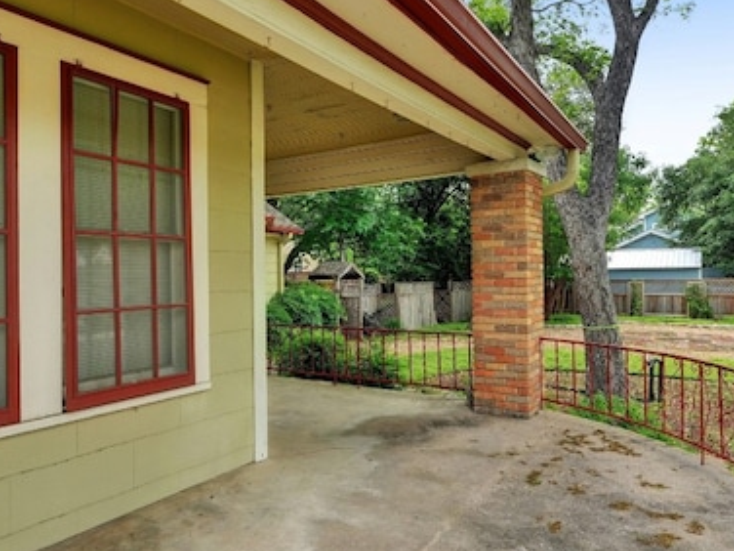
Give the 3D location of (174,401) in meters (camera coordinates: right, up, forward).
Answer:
(-1.07, -0.71, 3.07)

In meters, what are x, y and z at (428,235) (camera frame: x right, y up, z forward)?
(1.86, 1.19, 16.05)

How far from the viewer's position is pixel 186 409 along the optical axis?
3139 mm

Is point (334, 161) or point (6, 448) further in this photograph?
point (334, 161)

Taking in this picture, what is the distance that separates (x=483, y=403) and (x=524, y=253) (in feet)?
4.66

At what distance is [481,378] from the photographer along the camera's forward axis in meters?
4.96

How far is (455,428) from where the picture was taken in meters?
4.43

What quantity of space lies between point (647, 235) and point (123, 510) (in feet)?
101

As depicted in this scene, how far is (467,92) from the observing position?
11.3 ft

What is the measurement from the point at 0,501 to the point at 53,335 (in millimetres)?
713

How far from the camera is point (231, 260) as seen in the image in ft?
11.3

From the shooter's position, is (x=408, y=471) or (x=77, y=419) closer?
(x=77, y=419)

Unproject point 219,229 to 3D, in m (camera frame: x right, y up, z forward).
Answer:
(-0.90, 0.28, 3.36)

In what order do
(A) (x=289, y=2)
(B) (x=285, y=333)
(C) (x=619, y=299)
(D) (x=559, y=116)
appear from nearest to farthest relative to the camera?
(A) (x=289, y=2), (D) (x=559, y=116), (B) (x=285, y=333), (C) (x=619, y=299)

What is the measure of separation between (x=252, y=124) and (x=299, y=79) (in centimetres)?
53

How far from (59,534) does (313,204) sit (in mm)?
11385

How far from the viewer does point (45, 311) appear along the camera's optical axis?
2460 mm

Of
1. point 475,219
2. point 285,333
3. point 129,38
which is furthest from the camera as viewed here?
point 285,333

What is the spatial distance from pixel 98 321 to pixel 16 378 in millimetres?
444

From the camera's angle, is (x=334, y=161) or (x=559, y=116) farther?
(x=334, y=161)

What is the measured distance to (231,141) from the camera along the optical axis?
11.3 feet

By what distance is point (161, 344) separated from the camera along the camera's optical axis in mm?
3022

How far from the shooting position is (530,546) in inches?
98.4
